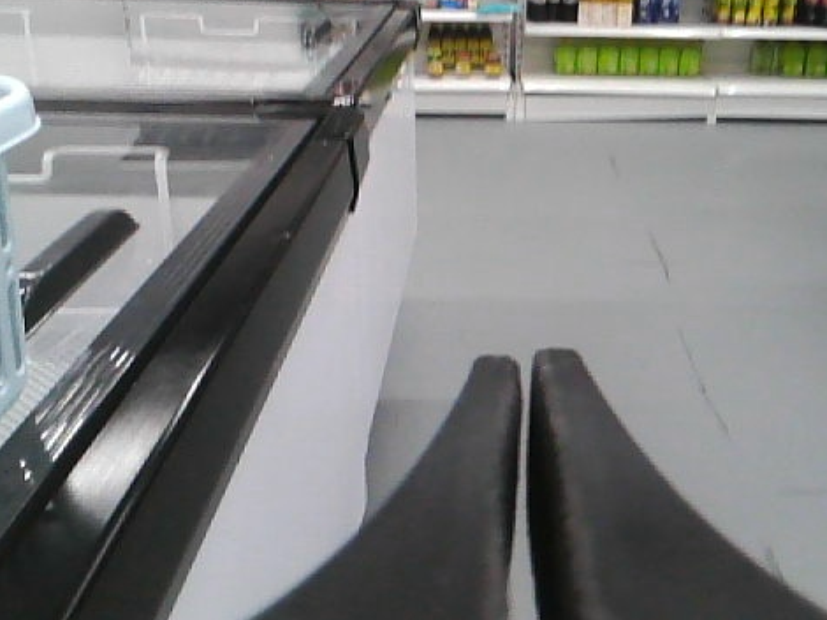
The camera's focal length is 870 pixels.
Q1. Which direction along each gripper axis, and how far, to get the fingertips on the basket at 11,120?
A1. left 20.6 cm; down 3.3 cm; forward 24.6 cm

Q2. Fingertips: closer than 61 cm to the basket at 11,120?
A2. yes

